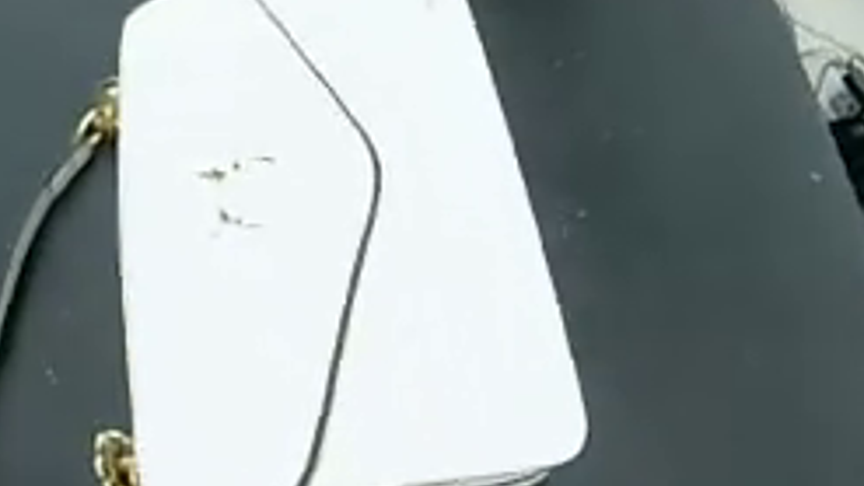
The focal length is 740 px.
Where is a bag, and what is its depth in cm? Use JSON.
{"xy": [330, 239], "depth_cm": 23.1}
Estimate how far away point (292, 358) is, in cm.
22.1
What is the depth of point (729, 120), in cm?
30.5
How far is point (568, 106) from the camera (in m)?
0.306
